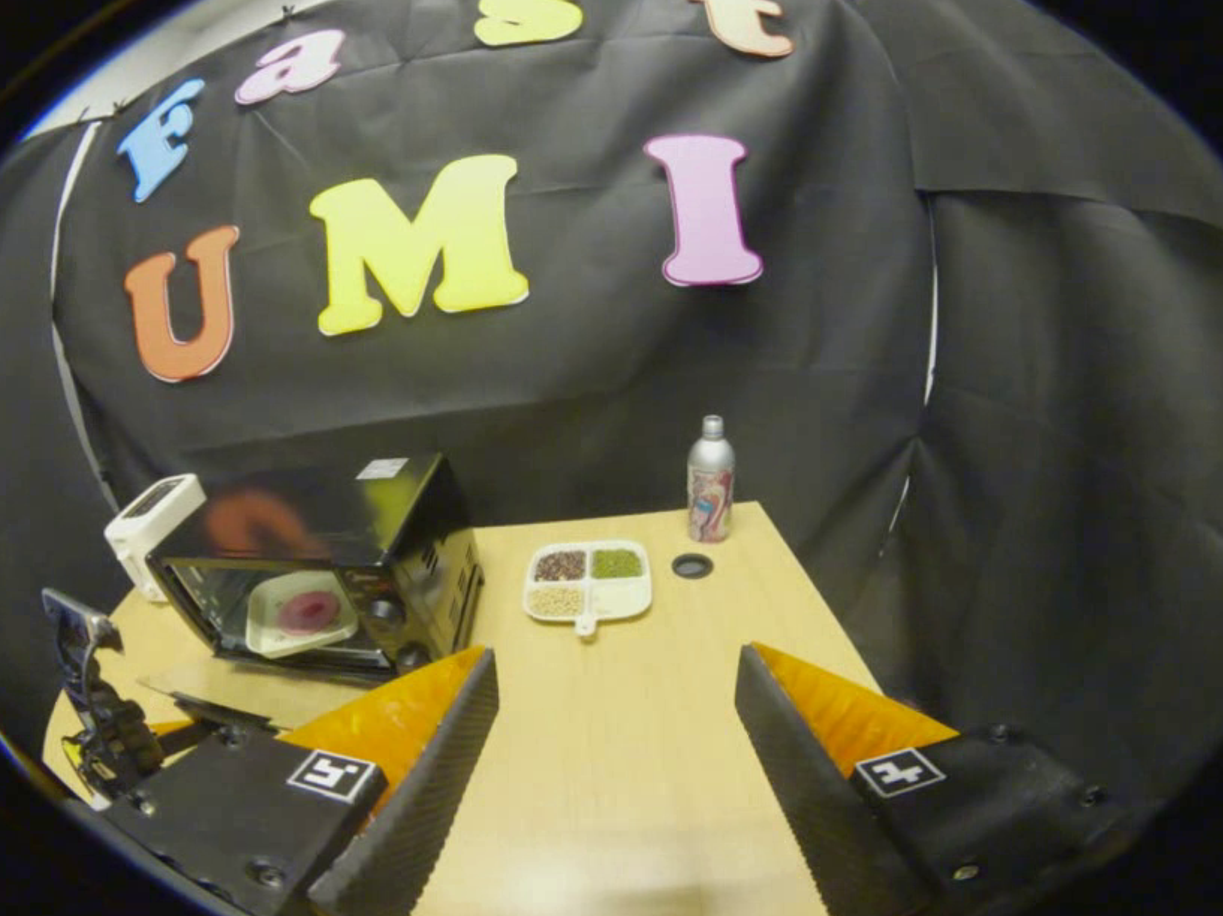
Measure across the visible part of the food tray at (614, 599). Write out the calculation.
Actual span ≈ 16.0 cm
Opposite edges: (521, 592), (651, 585)
Span in pixels = √((651 - 521)² + (592 - 585)²) = 130 px
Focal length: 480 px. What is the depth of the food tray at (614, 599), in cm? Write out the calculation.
Depth = focal length × actual span / span in pixels = 480 × 16.0 / 130 = 59.1 cm
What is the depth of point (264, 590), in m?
0.475
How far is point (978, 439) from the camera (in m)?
0.636
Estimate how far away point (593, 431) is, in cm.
77.8
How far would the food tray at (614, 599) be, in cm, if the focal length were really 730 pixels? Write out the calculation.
Depth = focal length × actual span / span in pixels = 730 × 16.0 / 130 = 89.8 cm
